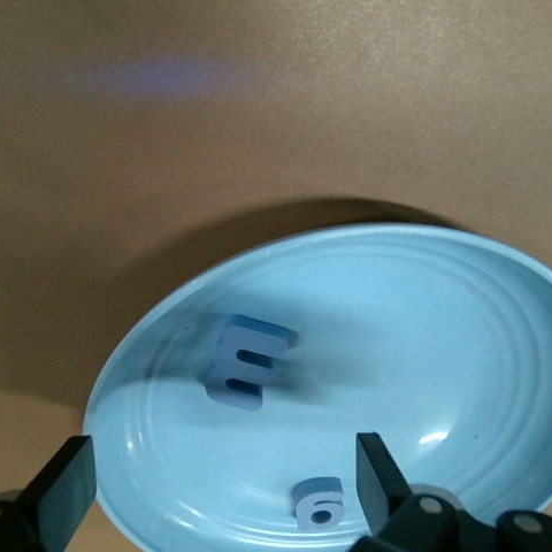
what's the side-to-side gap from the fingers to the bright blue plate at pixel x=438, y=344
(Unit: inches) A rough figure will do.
right by 3
